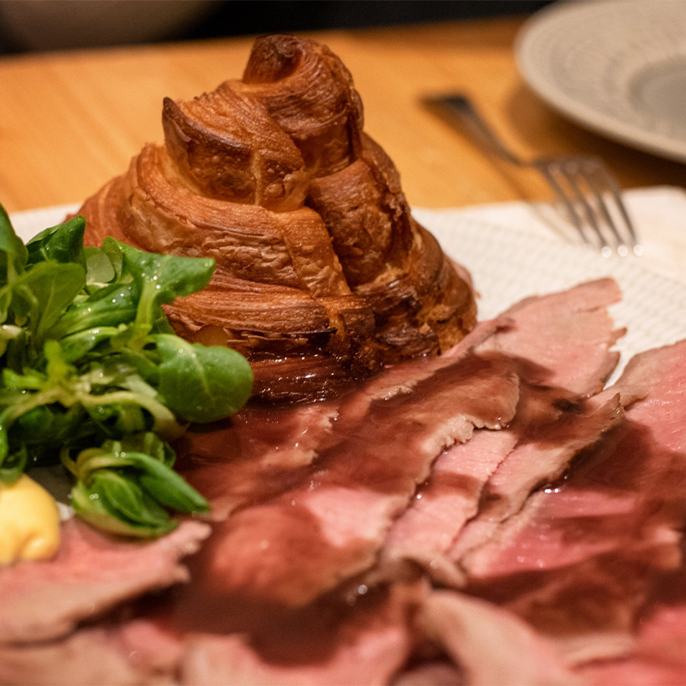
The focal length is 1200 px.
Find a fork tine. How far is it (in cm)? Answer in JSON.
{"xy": [619, 207], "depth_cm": 47.7}
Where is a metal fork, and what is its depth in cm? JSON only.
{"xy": [564, 181], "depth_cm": 52.6}
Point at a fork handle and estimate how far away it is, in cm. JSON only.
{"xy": [475, 125], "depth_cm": 55.7}
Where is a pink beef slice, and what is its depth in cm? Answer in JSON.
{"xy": [353, 487], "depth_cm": 33.7}
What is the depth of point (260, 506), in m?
0.33
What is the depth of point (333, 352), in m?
0.37
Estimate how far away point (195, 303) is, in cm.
36.0
